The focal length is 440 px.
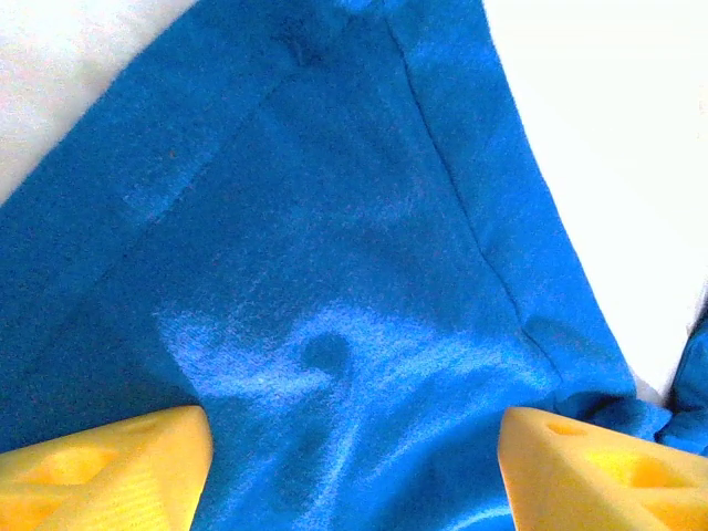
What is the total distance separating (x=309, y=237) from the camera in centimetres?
9.2

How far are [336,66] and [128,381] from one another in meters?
0.07

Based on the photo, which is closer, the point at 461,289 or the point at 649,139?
the point at 461,289

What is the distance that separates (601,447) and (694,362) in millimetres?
293

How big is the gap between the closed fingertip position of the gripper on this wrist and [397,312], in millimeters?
30

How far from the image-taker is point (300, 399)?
10.1 cm

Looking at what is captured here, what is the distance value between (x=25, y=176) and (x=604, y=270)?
0.20 m

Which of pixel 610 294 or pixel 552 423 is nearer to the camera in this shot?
pixel 552 423

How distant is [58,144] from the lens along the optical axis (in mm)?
66

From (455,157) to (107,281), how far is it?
0.09 meters

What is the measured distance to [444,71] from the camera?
104 millimetres

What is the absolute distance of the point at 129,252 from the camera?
0.252ft

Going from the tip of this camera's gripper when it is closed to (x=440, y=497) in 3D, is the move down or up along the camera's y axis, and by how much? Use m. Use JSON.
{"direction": "down", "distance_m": 0.039}

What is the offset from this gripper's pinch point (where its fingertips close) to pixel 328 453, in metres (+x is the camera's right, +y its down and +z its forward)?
(-0.005, 0.011, 0.014)

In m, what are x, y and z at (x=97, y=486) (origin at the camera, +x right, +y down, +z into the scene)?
(-0.035, 0.031, 0.061)

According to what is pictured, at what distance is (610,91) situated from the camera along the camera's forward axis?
153 millimetres

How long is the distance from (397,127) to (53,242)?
7.2 cm

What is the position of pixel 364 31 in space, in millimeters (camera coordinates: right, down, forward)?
(4, -50, 91)

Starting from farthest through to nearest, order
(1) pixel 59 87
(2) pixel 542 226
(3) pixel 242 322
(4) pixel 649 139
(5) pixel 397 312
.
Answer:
(4) pixel 649 139 → (2) pixel 542 226 → (5) pixel 397 312 → (3) pixel 242 322 → (1) pixel 59 87

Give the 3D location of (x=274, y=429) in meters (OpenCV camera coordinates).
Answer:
(-0.016, 0.037, 0.100)

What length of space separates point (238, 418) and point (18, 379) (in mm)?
41

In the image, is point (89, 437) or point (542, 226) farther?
point (542, 226)

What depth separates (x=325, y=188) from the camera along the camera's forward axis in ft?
0.30

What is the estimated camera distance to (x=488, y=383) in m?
0.14

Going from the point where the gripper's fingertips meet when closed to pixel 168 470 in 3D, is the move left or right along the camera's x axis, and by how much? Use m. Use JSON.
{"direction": "left", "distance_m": 0.034}

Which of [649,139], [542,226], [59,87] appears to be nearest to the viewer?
[59,87]

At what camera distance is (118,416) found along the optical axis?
0.08 meters
